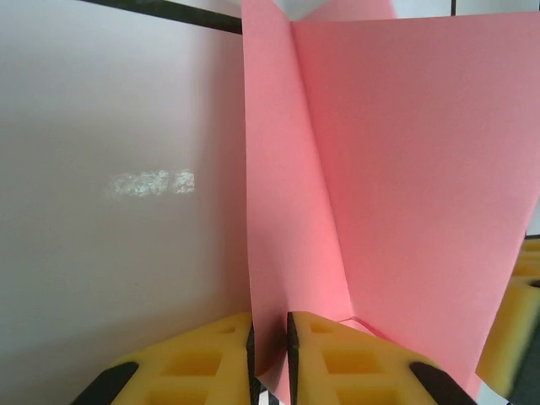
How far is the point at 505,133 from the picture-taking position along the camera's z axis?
0.073m

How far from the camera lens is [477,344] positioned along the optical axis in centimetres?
9.5

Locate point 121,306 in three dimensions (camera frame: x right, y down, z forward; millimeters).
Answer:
(-32, 23, 73)

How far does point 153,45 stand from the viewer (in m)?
0.072

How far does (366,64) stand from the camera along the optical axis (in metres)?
0.081

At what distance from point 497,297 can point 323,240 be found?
0.049 meters

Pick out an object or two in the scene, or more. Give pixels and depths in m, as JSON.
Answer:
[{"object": "paper plane", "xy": [405, 169], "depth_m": 0.086}]

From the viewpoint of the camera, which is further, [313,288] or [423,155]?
[313,288]

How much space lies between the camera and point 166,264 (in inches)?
3.08

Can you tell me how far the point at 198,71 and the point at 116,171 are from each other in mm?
30

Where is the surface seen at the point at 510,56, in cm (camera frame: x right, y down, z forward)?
(4.9, -3.0, 6.8)

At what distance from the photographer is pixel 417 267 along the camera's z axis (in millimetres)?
96

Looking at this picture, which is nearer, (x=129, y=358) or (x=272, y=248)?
(x=129, y=358)

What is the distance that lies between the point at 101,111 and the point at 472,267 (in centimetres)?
9.9

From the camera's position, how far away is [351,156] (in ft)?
0.309

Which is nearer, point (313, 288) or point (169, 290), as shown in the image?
point (169, 290)

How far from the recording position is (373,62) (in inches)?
3.16
